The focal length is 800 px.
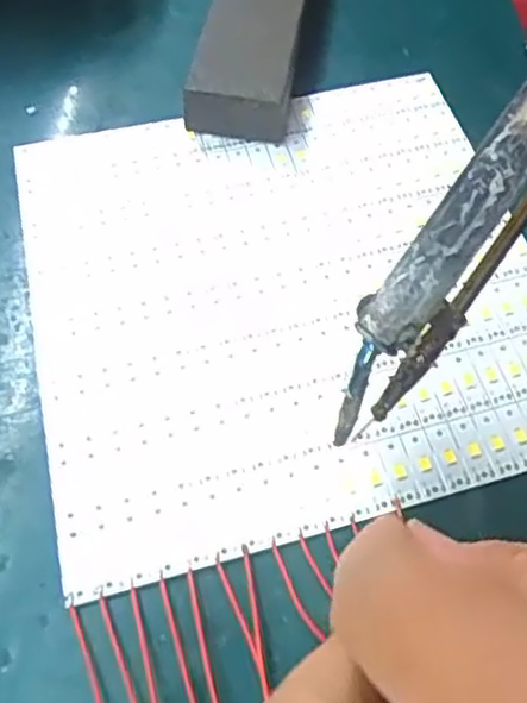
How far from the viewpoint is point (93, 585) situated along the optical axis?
19.1 centimetres

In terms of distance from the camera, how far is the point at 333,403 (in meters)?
0.212

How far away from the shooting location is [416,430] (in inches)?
8.20

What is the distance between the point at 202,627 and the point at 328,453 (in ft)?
0.158

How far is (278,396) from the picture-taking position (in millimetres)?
212

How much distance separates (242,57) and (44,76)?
0.071 meters

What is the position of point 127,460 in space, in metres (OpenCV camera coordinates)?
(-0.033, 0.025, 0.204)

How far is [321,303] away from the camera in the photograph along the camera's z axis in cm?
22.5

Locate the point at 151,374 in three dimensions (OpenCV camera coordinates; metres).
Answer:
(-0.029, 0.005, 0.215)

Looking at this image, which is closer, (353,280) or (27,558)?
(27,558)

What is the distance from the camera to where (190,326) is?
0.727ft

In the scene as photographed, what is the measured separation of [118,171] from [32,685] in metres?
0.139

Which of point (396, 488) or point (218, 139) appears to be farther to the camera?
point (218, 139)

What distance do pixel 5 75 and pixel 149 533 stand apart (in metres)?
0.167

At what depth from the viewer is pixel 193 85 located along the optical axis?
0.784ft

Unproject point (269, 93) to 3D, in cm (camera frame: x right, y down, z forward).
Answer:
(0.2, -8.0, 23.9)

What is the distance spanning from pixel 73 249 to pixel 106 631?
102mm

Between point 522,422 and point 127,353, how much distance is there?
0.104 m

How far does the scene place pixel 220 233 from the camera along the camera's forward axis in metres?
0.236

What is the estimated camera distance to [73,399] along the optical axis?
21.1 centimetres

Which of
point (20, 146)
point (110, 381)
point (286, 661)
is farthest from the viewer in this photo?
point (20, 146)

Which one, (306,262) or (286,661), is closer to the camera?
(286,661)

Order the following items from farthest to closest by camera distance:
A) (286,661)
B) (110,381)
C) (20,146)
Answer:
(20,146) → (110,381) → (286,661)
